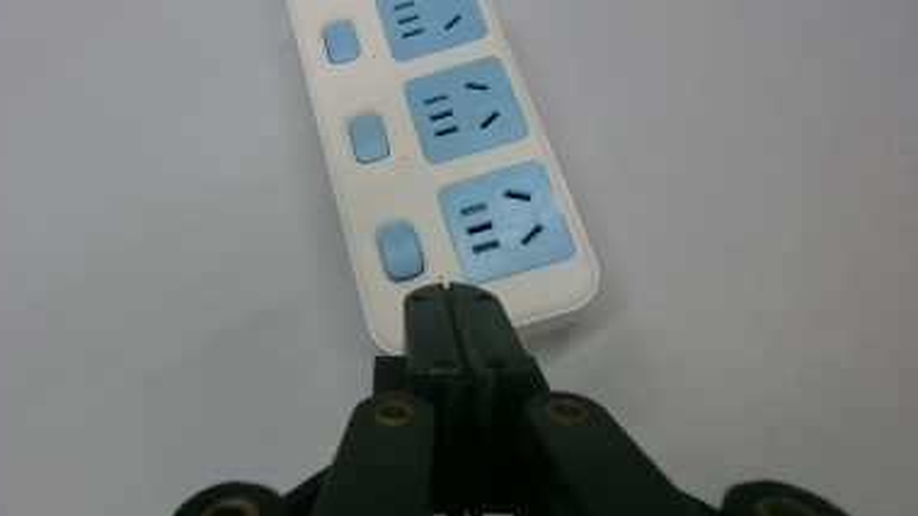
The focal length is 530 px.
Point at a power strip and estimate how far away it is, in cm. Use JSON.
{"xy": [456, 207], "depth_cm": 16.4}
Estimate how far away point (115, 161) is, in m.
0.221
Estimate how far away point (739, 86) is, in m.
0.198
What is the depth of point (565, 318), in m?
0.157
